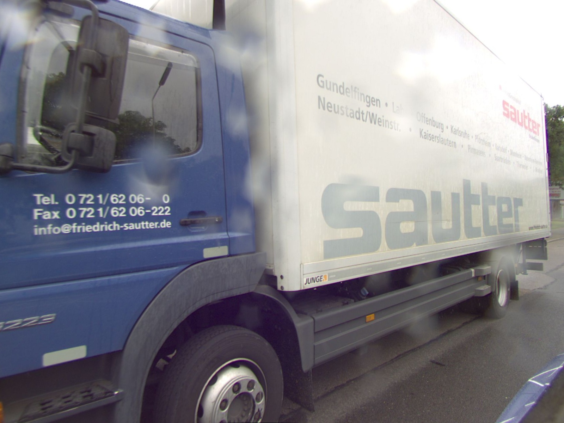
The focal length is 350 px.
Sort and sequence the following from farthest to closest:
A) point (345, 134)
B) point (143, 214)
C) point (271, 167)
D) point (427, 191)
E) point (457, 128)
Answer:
1. point (457, 128)
2. point (427, 191)
3. point (345, 134)
4. point (271, 167)
5. point (143, 214)

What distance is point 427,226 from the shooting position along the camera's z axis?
3.46m

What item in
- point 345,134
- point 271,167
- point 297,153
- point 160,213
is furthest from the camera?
point 345,134

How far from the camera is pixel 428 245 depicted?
349cm

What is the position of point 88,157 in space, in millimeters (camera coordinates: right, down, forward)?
(-1014, -276, 1769)

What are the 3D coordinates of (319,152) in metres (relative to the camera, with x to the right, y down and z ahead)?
(0.26, -0.39, 2.45)

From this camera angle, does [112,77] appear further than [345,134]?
No

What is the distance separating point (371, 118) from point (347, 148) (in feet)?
1.38

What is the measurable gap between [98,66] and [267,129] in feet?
3.59

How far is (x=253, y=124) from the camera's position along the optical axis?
7.94ft

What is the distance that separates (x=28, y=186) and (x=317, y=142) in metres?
1.70

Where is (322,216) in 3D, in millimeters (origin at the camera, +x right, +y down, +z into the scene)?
(274, 35, 2416)

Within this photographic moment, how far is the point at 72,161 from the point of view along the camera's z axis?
146cm

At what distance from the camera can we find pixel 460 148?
13.5 ft

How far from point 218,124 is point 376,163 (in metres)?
1.46

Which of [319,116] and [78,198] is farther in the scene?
[319,116]

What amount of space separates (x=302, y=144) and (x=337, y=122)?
466 millimetres

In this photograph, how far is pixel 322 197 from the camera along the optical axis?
242 cm

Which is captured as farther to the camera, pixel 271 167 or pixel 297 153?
pixel 271 167

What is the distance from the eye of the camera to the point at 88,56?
58.1 inches

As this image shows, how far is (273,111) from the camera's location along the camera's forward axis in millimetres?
2254

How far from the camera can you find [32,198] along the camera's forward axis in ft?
4.57

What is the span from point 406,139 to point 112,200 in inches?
101
